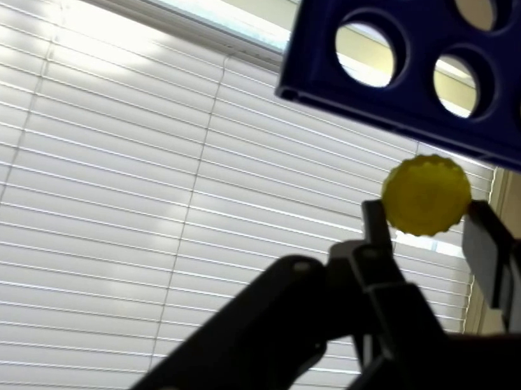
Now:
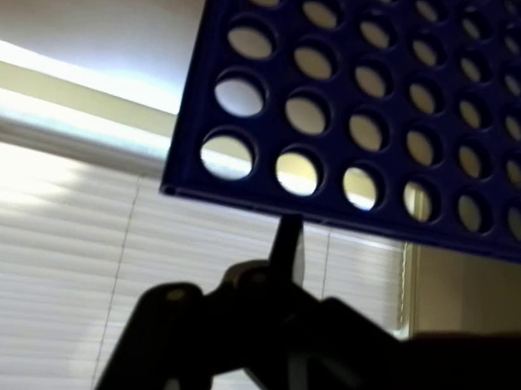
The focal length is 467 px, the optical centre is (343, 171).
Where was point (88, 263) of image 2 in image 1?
[171, 143]
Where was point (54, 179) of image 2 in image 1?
[137, 49]
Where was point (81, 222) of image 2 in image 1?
[165, 98]
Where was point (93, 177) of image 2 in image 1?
[178, 51]
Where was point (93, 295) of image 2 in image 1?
[176, 176]
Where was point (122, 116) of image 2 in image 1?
out of view
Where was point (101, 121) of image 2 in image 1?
out of view
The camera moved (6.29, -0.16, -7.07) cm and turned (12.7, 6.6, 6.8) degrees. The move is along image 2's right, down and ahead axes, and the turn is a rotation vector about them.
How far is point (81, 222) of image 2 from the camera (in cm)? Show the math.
Same point in image 1: (165, 98)
Lens distortion: small
Without the rotation = (165, 98) rotated by (-12.7, -6.6, -6.8) degrees = (100, 227)
Parallax in x = 100 - 81 = 19 px
Pixels from centre = 100 - 343 = -243 px
Depth = (focal length × move right - pixels from centre × move ahead) / parallax = (467 × 6.29 - (-243) × (-7.07)) / 19 = (2937.43 - 1718.01) / 19 = 1219.42 / 19 = 64.2 cm
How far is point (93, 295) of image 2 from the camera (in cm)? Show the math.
Same point in image 1: (176, 176)
Lens distortion: small
Without the rotation = (176, 176) rotated by (-12.7, -6.6, -6.8) degrees = (114, 310)
Parallax in x = 114 - 93 = 21 px
Pixels from centre = 114 - 343 = -229 px
Depth = (focal length × move right - pixels from centre × move ahead) / parallax = (467 × 6.29 - (-229) × (-7.07)) / 21 = (2937.43 - 1619.03) / 21 = 1318.4 / 21 = 62.8 cm
